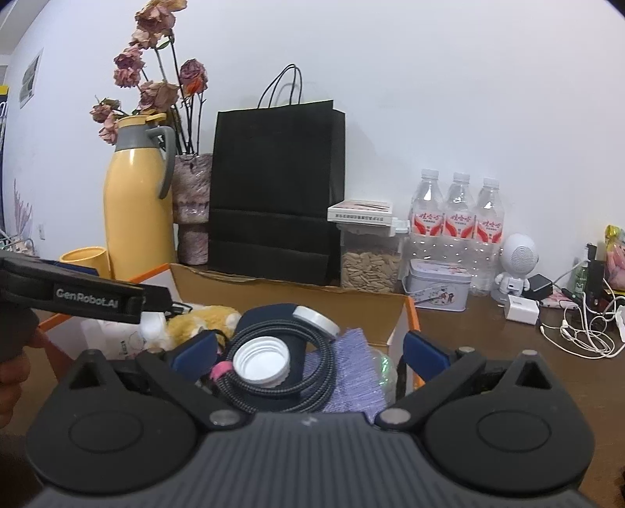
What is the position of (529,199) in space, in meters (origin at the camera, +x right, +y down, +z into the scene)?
(0.440, -0.125, 0.461)

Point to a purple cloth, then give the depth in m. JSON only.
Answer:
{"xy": [355, 371], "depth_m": 0.198}

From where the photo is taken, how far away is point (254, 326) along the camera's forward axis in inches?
9.15

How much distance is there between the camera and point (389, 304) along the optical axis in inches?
12.53

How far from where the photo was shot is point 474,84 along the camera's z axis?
43.8cm

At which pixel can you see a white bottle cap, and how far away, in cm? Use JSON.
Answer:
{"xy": [259, 361], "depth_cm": 19.7}

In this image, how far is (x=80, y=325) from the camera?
0.228 meters

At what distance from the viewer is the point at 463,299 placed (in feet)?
1.412

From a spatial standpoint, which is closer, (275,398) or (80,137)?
(275,398)

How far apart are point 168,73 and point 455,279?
0.850 m

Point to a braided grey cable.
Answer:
(284, 393)

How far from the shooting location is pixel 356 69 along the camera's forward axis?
0.502 m

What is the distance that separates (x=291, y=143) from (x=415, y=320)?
14.36 inches

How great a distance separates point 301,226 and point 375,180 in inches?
7.19

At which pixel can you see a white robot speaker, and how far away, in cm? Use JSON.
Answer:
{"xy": [515, 265], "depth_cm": 44.7}

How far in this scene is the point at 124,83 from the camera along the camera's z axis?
18.39 inches

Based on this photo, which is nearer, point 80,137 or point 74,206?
point 80,137

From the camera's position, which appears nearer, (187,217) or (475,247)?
(475,247)

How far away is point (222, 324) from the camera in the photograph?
26.6cm

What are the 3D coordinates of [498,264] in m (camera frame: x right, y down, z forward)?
(0.361, 0.007, 0.482)

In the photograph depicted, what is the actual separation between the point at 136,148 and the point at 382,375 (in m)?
0.506

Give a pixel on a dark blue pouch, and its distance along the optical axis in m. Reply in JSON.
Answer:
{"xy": [269, 316], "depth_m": 0.257}
